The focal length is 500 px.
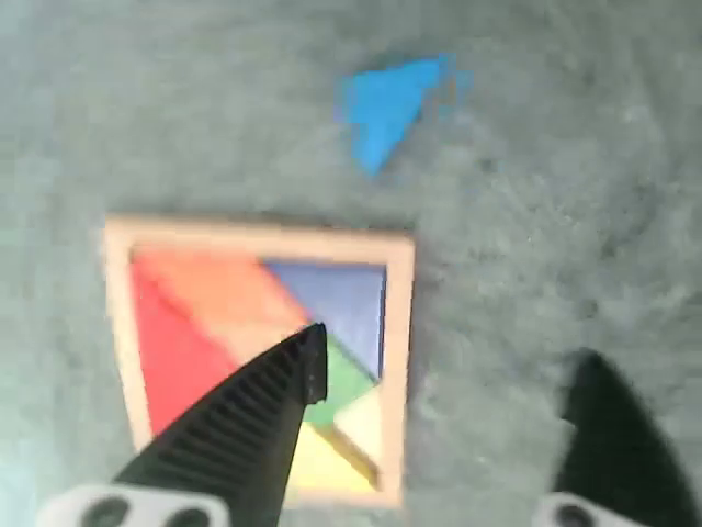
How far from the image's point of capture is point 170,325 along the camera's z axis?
21.9 cm

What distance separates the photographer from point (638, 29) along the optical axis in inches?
6.20

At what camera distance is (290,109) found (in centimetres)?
18.5

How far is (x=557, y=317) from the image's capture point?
0.641 ft

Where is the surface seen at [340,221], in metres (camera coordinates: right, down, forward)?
(-0.002, -0.014, 0.196)

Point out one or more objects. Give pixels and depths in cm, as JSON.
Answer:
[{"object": "square wooden tray", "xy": [397, 328], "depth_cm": 19.9}, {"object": "blue triangle", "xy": [389, 104], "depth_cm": 17.8}]

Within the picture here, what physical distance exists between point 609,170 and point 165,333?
0.189m

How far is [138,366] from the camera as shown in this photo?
0.759 ft

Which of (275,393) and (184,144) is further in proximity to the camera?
(184,144)

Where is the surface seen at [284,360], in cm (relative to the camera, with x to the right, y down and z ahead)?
(-1.4, 2.3, 11.1)

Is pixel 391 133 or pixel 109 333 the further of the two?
pixel 109 333

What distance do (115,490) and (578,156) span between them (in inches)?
6.59

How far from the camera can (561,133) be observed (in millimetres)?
172

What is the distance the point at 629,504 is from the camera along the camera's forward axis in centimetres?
7.7

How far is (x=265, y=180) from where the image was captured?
19.6 cm

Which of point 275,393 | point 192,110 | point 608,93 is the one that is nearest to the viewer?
point 275,393

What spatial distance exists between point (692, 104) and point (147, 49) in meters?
0.191

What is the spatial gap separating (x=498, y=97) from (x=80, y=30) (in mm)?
157
